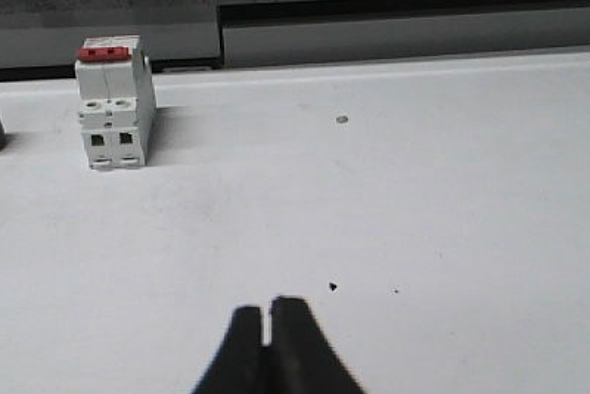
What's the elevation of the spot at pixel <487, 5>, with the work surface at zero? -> ~0.031 m.
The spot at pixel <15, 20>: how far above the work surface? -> ~0.050 m.
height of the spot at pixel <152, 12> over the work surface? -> ~0.049 m.
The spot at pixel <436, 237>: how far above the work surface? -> ~0.000 m.
